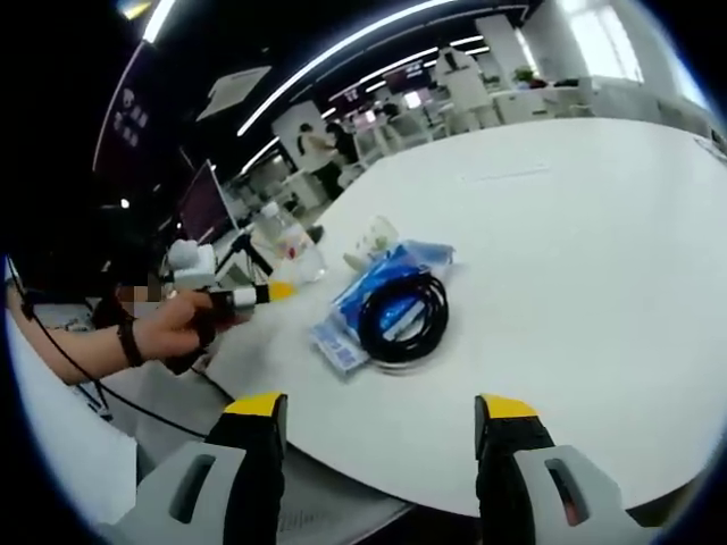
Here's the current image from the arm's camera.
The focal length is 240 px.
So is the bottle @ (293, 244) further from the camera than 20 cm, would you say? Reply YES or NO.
YES
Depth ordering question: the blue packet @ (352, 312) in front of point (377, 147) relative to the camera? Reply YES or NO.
YES
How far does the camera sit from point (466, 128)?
233.2 cm
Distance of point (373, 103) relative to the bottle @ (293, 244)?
345.7 cm
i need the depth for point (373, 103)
278.7 cm
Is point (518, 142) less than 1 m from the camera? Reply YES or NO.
YES
